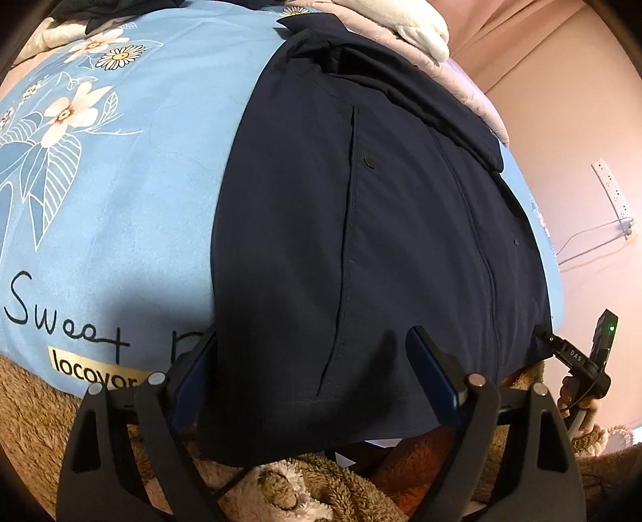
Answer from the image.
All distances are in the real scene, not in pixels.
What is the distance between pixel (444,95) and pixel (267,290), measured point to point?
It's about 15.6 inches.

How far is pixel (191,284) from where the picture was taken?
Roughly 4.2 inches from the viewpoint.

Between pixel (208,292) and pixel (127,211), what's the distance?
Estimated: 2.6 inches.

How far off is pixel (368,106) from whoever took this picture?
It's about 8.6 inches away.

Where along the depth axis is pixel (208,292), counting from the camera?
4.3 inches from the camera.

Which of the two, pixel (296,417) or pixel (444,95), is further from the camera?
Pixel (444,95), it's more distant.

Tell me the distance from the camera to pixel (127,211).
That's 3.9 inches.

